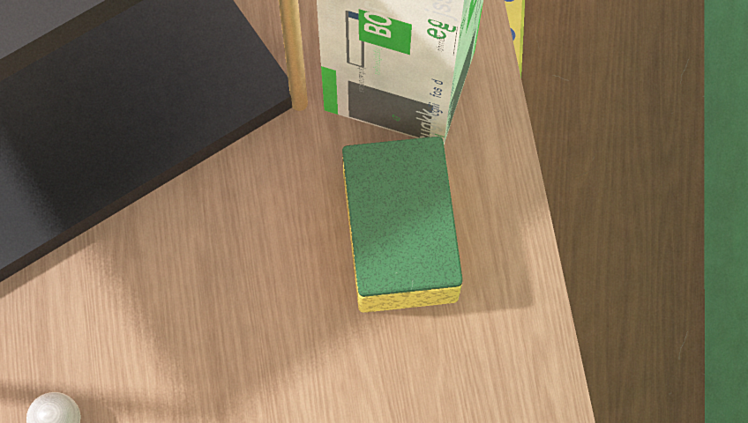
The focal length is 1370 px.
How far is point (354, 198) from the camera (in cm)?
75.5
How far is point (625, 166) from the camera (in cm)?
145.2
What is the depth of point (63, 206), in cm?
77.6
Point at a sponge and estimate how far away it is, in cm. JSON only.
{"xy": [401, 224], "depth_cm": 75.0}
